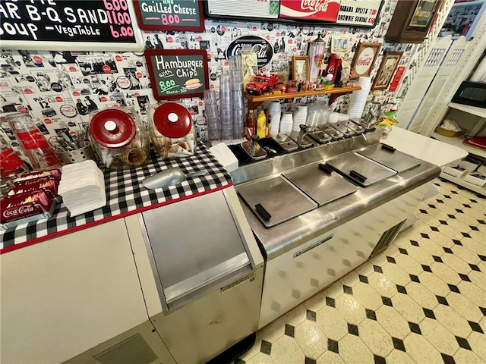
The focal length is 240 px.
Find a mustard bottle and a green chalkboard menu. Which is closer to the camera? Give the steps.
Mustard bottle: pixel (261, 124), depth ≈ 148.0 cm
Green chalkboard menu: pixel (178, 73), depth ≈ 121.1 cm
Comparison: 121.1 < 148.0
Answer: green chalkboard menu
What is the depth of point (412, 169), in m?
1.532
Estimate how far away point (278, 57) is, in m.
1.429
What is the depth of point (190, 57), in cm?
119.7
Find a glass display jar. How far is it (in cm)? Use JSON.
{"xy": [119, 138], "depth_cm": 102.5}
